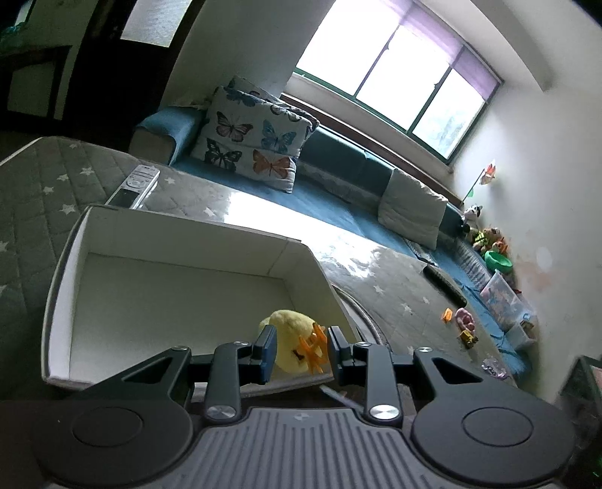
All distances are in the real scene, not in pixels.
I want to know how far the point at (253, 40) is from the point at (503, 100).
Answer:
2.63 m
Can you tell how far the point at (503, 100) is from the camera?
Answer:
2.06 m
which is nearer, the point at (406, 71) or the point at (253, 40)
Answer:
the point at (253, 40)
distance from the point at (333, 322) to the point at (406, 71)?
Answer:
2.87 m
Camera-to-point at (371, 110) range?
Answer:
2.39 m
